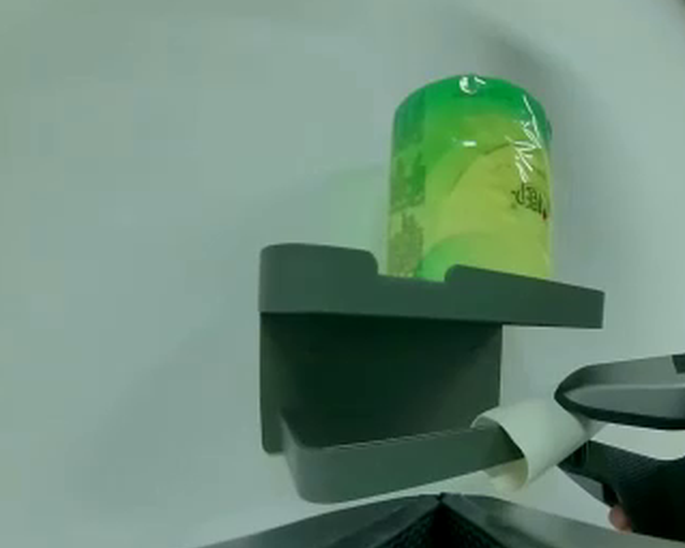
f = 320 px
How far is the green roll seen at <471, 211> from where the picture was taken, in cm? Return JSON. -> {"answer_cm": 12.7}
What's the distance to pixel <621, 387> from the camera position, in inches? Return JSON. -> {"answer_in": 4.4}
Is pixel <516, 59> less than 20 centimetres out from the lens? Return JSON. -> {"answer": false}
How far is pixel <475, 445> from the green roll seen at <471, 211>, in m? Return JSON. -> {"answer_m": 0.100}
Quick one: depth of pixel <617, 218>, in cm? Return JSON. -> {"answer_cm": 27.5}
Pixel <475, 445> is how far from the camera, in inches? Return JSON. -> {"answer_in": 4.5}
